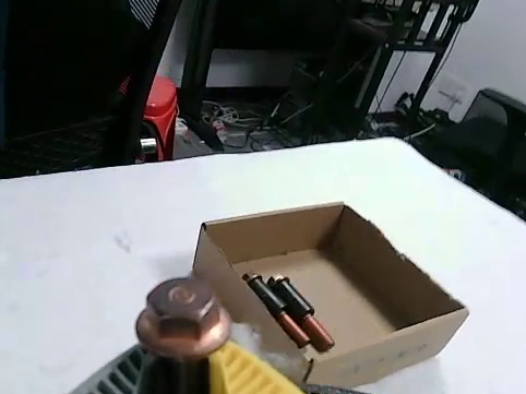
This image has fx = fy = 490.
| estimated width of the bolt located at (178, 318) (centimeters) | 2.0 |
